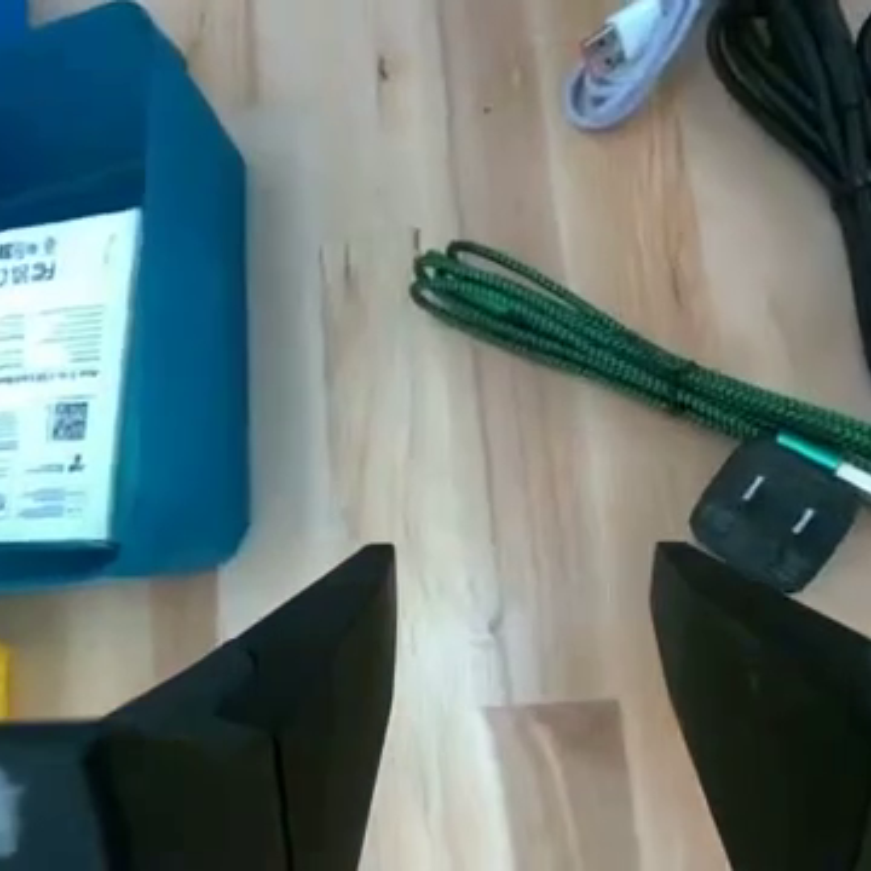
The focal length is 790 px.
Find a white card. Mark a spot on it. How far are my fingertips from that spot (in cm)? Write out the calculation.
Where the fingertips would meet: at (532, 580), depth ≈ 11.0 cm
White card: at (32, 376), depth ≈ 26.6 cm
Forward = object depth - fingertip depth = 26.6 - 11.0 = 15.6 cm
Right of the fingertips ≈ -15.6 cm
Down from the fingertips ≈ -4.2 cm
Straight-line distance = √(forward² + right² + down²) = √(15.6² + (-15.6)² + (-4.2)²) = 22.5 cm
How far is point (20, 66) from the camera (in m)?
0.266
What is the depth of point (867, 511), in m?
0.218
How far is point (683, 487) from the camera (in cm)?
23.4
